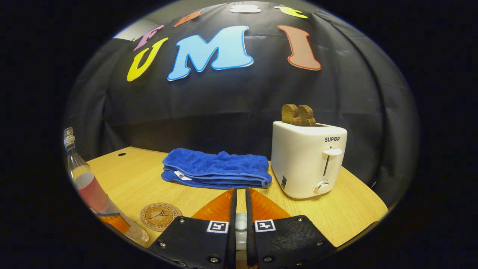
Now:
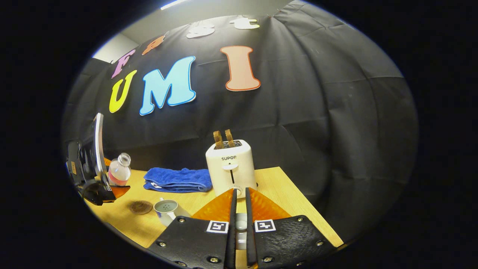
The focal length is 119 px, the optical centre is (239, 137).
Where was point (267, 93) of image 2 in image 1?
[327, 78]
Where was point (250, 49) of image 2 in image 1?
[306, 33]
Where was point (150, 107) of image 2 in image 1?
[184, 70]
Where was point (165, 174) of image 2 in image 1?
[195, 158]
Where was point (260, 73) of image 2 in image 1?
[318, 57]
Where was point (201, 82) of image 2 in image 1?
[258, 50]
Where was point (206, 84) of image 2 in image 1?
[264, 53]
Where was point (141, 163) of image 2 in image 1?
[158, 143]
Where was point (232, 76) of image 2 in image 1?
[294, 52]
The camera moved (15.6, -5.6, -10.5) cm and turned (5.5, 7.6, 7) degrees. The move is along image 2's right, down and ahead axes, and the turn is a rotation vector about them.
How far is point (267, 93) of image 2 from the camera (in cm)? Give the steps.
Match in image 1: (327, 78)
Lens distortion: too large to triangulate
Estimated depth ≈ 50.0 cm
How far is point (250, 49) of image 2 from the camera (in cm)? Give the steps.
Match in image 1: (306, 33)
Lens distortion: too large to triangulate
Estimated depth ≈ 46.5 cm
